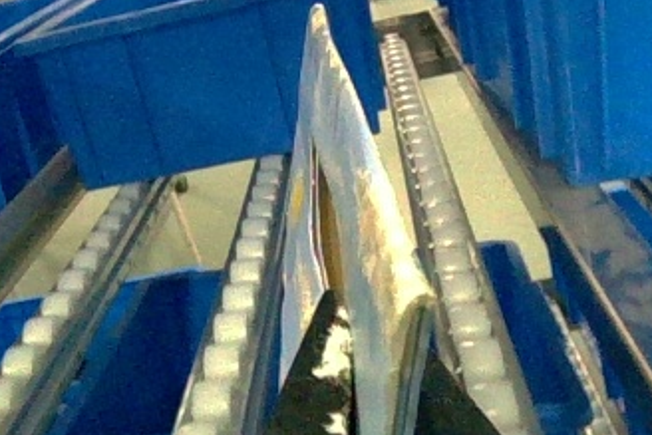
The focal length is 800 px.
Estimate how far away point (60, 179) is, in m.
0.792
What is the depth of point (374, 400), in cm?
7.3
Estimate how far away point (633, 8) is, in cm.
46.6
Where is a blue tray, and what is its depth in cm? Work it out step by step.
Location: (173, 72)
Opposite edges: (49, 94), (373, 30)
Apparent span = √((373 − 49)² + (94 − 30)²) = 330 px
Actual span ≈ 31.5 cm
Depth = focal length × actual span ÷ apparent span = 800 × 31.5 ÷ 330 = 76.4 cm
